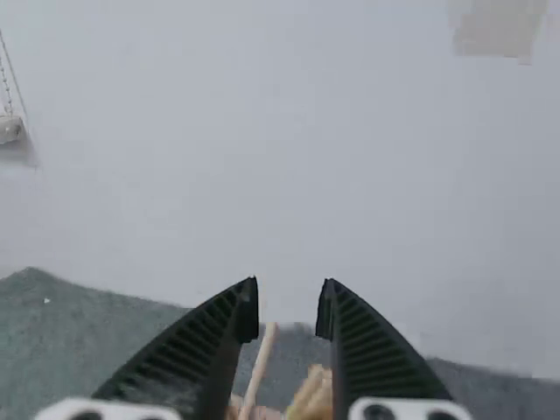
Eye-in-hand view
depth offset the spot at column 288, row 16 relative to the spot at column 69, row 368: -10 cm
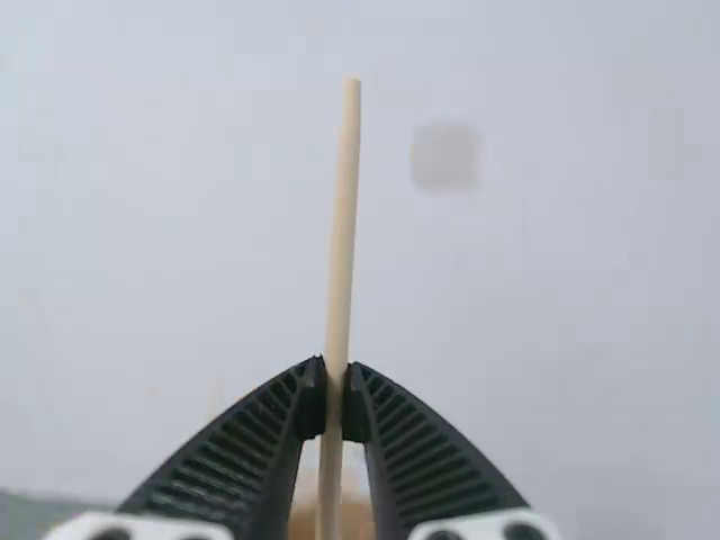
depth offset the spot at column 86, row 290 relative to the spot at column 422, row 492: 49 cm
